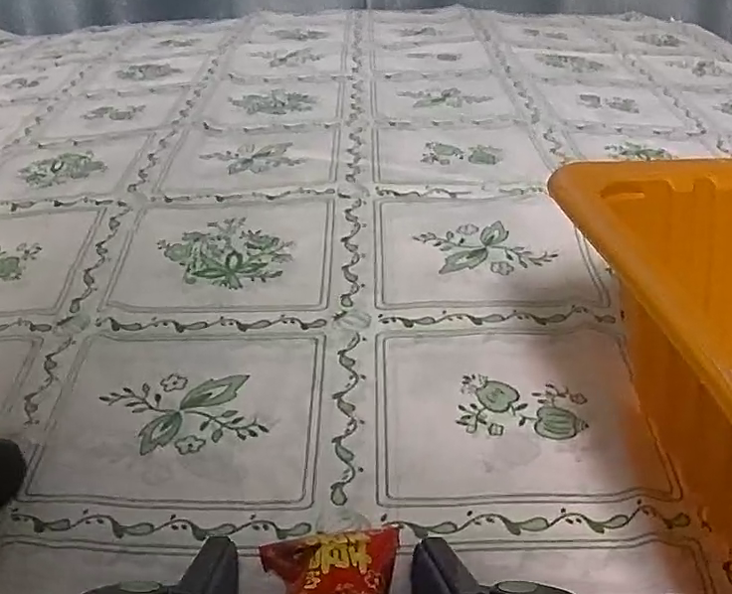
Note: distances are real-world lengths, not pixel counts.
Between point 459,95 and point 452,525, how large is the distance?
0.313 m

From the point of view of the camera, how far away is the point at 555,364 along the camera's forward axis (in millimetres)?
231

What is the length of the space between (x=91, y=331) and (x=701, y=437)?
7.82 inches

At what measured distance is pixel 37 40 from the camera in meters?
0.650

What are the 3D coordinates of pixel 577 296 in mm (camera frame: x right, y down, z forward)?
(76, -1, 261)

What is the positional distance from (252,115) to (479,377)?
249 millimetres

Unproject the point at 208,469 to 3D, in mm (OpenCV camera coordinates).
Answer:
(-43, 47, 197)

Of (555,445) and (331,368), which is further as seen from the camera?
(331,368)

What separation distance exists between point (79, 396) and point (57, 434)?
0.66 inches

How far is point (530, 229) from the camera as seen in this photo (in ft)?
0.979

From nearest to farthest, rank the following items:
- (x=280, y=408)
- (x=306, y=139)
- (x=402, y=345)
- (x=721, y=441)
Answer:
(x=721, y=441)
(x=280, y=408)
(x=402, y=345)
(x=306, y=139)

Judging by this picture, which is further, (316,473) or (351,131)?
(351,131)

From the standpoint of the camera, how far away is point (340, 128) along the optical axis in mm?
392

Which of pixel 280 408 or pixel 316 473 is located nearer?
pixel 316 473

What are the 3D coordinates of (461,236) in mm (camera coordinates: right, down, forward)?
(38, -24, 295)

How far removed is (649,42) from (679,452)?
0.492m

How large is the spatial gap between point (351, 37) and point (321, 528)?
463 millimetres

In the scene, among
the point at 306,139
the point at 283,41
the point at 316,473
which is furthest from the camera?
the point at 283,41

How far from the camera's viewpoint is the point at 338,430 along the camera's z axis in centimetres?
20.9

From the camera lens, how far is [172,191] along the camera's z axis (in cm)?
33.4

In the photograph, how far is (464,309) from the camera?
25.5cm

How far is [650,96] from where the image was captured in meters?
0.445

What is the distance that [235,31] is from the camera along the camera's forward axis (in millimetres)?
600
